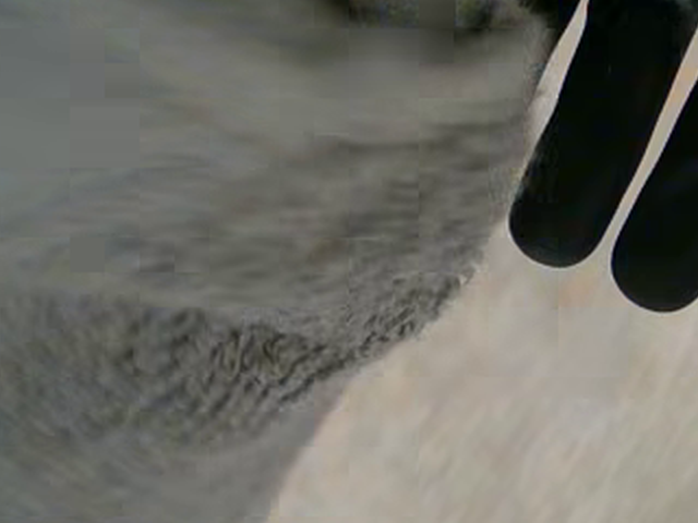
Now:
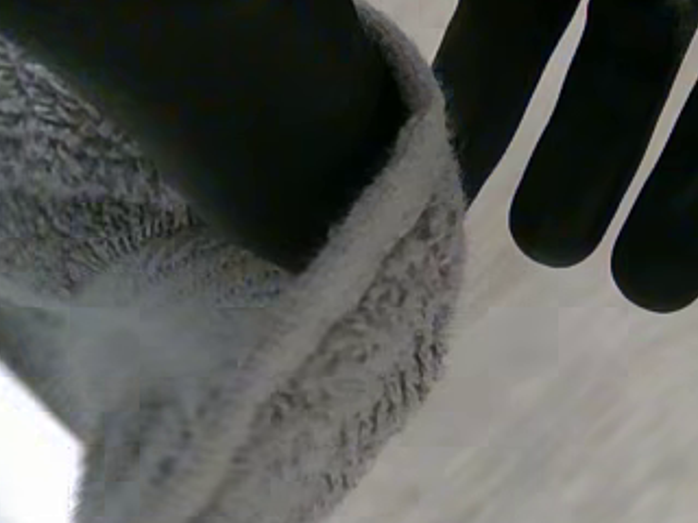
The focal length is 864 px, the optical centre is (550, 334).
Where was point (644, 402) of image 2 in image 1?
out of view
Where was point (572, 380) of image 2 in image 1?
out of view
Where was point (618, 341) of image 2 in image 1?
out of view
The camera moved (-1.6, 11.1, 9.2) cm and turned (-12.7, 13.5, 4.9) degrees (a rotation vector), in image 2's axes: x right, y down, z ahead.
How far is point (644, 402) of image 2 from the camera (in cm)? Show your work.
Same point in image 1: out of view, so can't triangulate
Depth ≈ 56.8 cm
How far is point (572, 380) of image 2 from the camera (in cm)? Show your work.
Same point in image 1: out of view, so can't triangulate
Depth ≈ 57.9 cm
